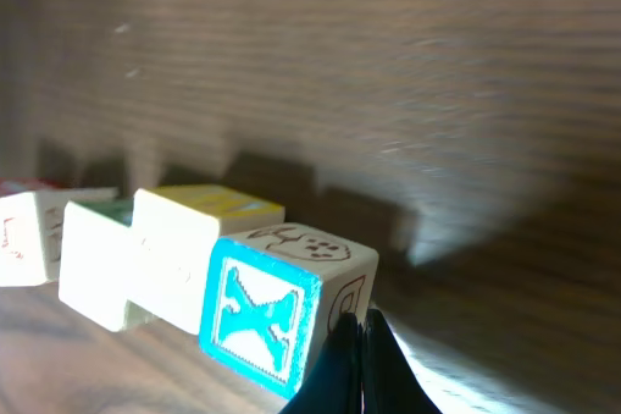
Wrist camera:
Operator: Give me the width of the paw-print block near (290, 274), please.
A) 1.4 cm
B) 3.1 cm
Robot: B
